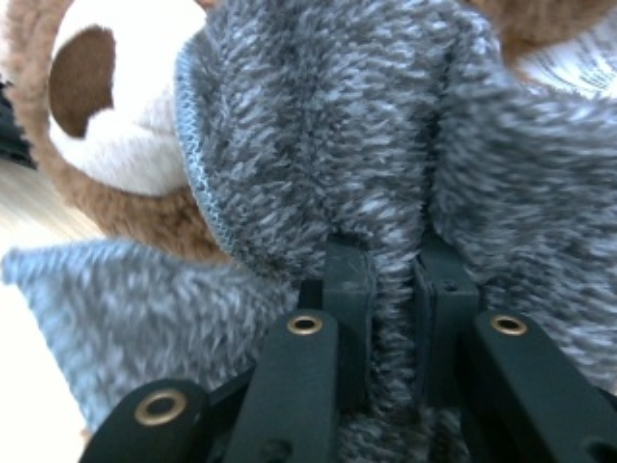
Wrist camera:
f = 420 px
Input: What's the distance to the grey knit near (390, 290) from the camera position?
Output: Around 8.7cm
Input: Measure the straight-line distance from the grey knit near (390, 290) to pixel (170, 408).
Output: Around 4.7cm
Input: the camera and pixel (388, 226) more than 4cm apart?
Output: Yes
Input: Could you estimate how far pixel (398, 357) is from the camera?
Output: Around 8.6cm
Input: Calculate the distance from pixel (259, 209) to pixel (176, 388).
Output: Around 4.6cm
